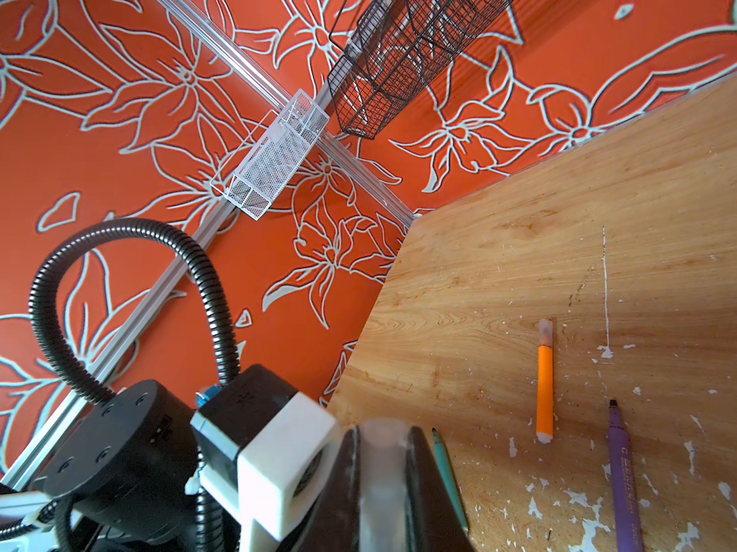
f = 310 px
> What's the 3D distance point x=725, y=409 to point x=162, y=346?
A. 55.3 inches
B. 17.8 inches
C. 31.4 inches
C.
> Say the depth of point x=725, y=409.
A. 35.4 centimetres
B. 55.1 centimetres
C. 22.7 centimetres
C.
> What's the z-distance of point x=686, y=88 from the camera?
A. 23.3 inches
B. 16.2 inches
B.
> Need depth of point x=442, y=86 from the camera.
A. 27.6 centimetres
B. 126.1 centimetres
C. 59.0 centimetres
C.
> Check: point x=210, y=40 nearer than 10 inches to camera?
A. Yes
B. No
B.
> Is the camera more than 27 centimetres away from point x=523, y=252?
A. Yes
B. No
A.
